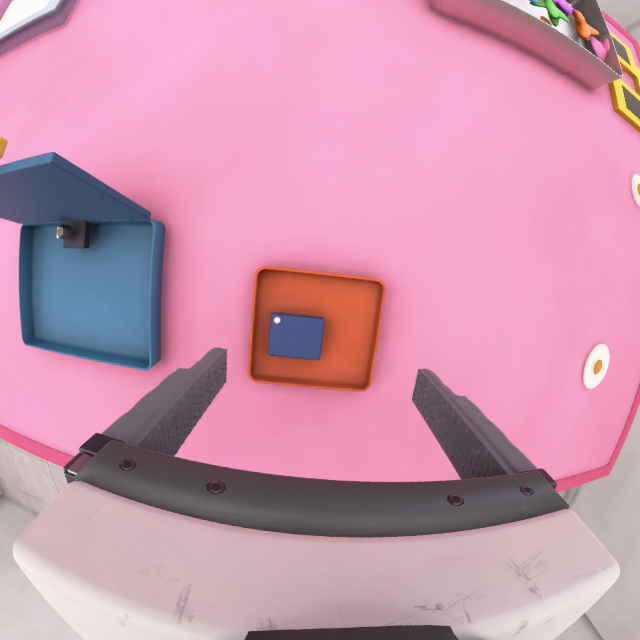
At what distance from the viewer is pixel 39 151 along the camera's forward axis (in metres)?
0.261

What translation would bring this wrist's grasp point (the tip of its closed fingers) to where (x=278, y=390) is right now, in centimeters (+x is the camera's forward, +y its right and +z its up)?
(13.6, -4.8, -4.1)

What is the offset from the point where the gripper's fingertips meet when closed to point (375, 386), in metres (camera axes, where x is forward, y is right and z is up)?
(0.141, 0.062, -0.038)

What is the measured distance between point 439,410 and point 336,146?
10.68 inches

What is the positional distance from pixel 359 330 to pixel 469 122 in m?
0.283

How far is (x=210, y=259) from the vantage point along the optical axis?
30.9cm

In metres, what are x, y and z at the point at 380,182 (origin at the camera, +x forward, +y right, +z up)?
(0.302, 0.063, 0.144)

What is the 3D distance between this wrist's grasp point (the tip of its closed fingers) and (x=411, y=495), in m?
0.140

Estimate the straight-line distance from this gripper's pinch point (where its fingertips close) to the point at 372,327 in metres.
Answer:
0.136

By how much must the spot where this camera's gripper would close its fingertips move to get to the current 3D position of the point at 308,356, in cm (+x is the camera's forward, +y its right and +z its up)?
(11.1, -1.3, 0.1)

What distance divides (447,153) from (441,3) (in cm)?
22.9

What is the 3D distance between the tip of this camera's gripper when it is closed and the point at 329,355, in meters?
0.127

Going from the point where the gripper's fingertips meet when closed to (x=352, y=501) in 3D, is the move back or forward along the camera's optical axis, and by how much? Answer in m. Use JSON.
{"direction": "back", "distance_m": 0.141}

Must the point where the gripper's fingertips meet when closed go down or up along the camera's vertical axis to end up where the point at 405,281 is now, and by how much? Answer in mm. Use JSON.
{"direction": "up", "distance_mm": 79}

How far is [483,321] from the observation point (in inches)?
13.31

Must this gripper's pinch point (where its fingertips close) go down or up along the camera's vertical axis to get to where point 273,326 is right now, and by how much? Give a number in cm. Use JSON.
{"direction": "up", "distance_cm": 3.1}

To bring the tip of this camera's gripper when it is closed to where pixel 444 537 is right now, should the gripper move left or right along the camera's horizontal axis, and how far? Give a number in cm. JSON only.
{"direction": "right", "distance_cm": 2.5}

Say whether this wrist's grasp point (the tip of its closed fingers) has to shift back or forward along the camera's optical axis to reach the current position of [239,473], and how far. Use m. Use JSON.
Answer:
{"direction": "back", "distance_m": 0.136}

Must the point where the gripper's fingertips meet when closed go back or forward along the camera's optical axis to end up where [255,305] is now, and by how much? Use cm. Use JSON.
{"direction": "forward", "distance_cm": 10.0}

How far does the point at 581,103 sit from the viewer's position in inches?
11.09
